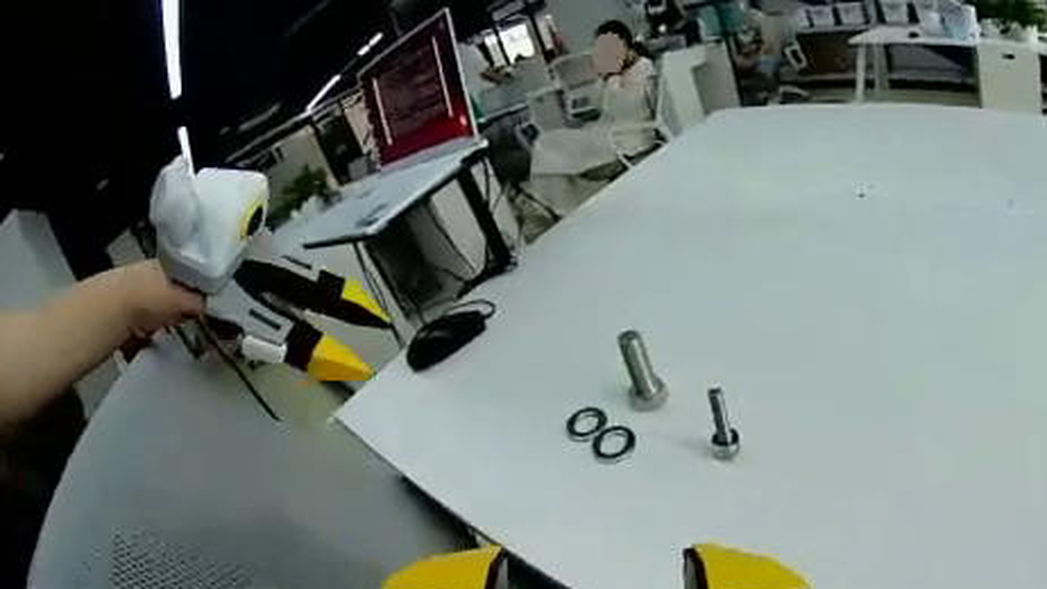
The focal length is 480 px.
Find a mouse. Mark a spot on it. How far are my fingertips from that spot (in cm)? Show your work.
Where the fingertips would meet: at (616, 540), depth ≈ 12.8 cm
Mouse: at (449, 331), depth ≈ 58.0 cm
Forward = object depth - fingertip depth = 58.0 - 12.8 = 45.2 cm
Right of the fingertips ≈ -16.8 cm
Down from the fingertips ≈ -7.1 cm
Straight-line distance = sqrt(forward^2 + right^2 + down^2) = sqrt(45.2^2 + (-16.8)^2 + (-7.1)^2) = 48.7 cm
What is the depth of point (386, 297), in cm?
220.5
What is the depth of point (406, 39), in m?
0.711
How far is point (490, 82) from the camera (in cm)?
351.3
